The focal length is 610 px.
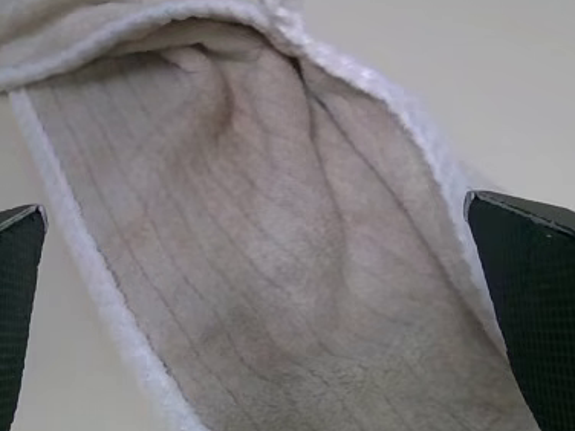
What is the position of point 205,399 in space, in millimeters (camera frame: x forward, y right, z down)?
(191, -26, 58)

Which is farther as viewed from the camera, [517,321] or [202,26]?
[202,26]

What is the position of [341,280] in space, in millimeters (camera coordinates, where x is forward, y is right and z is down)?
(226, 19, 23)

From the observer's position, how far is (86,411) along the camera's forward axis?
0.185m

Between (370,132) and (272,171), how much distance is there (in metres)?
0.051

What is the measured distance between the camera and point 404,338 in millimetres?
213

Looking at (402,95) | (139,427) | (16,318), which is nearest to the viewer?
(16,318)

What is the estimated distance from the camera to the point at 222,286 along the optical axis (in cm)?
21.9

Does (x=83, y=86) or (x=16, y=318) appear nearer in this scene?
(x=16, y=318)

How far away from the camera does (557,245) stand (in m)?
0.081

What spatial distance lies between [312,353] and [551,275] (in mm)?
131

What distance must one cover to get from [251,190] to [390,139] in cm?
7.0

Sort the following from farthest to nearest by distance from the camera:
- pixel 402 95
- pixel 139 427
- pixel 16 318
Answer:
pixel 402 95, pixel 139 427, pixel 16 318

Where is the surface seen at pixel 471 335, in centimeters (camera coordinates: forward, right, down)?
(21.6, 6.1, 4.0)

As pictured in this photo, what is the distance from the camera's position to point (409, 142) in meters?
0.276

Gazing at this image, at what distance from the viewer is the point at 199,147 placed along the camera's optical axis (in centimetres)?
26.4

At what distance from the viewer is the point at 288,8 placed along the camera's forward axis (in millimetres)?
240

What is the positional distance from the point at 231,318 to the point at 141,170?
80 millimetres

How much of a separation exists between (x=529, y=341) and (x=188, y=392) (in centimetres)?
12.8

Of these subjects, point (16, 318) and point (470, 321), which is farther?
point (470, 321)

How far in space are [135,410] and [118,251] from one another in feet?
0.204

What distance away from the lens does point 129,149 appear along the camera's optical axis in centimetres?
25.9

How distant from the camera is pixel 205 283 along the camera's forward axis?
21.9cm
